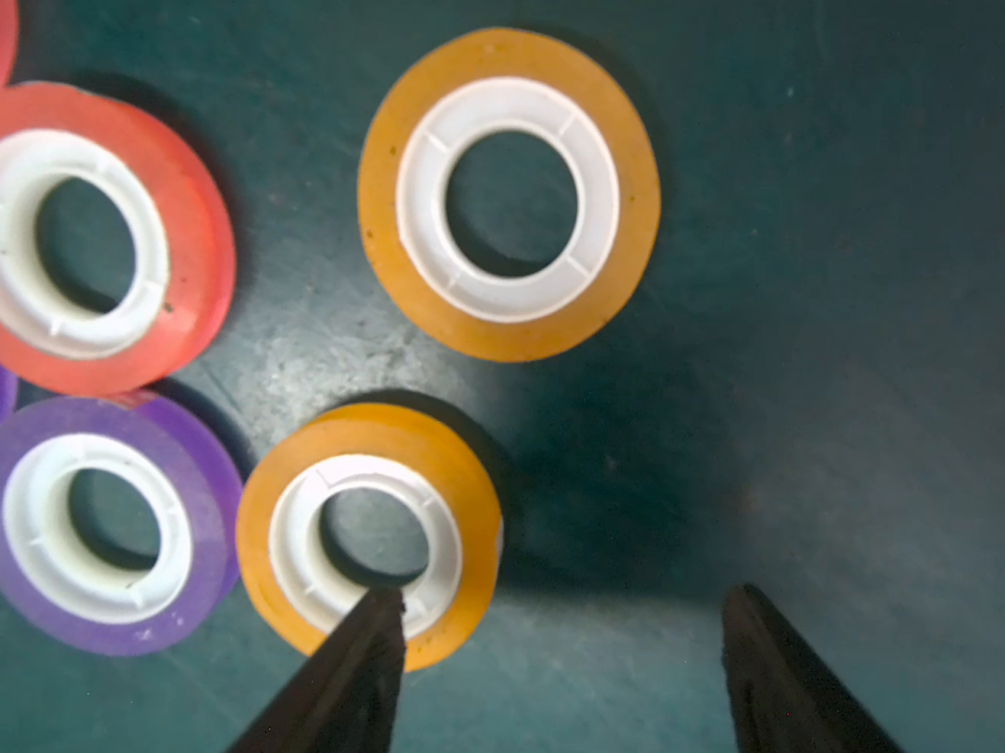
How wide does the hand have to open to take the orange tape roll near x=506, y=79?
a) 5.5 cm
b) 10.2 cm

a

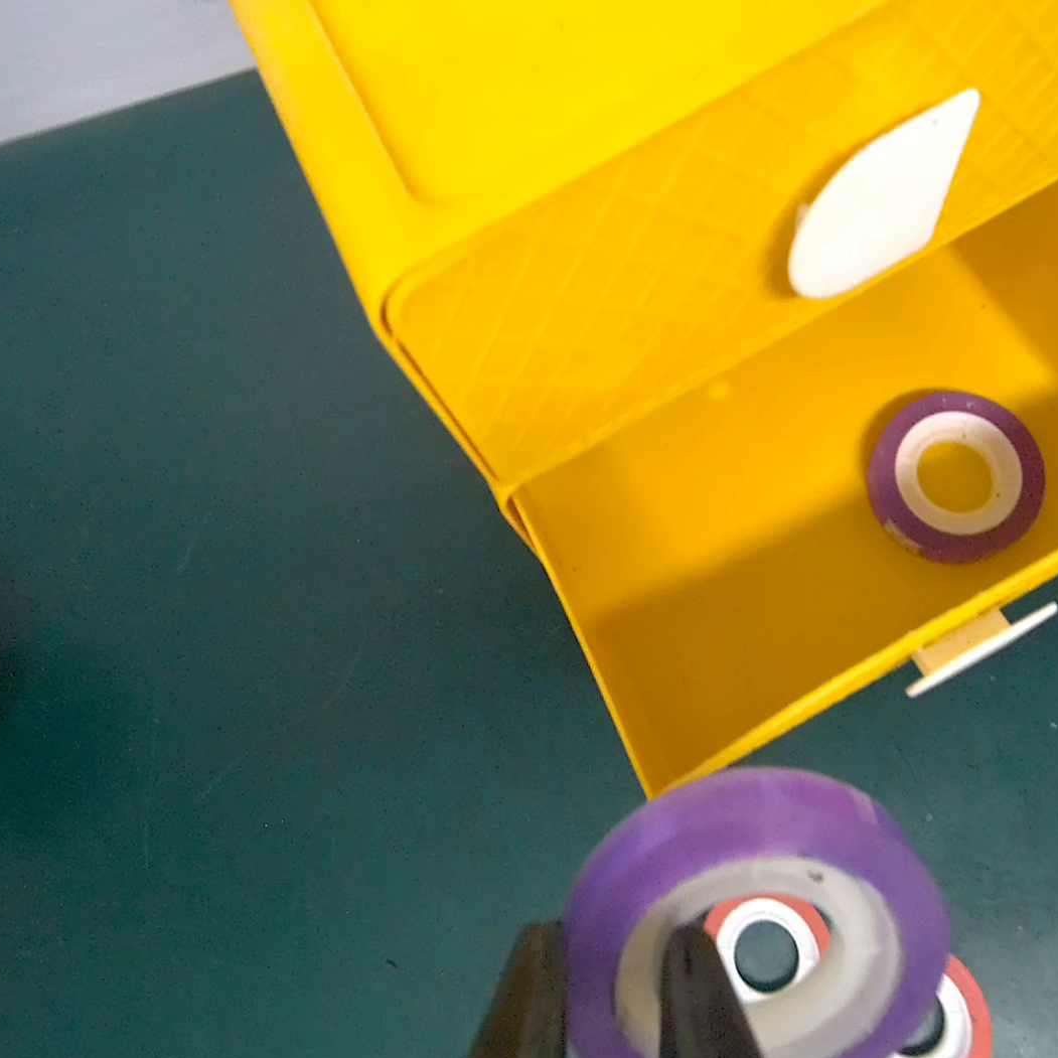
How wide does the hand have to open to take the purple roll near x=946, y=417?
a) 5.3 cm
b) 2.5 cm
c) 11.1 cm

a

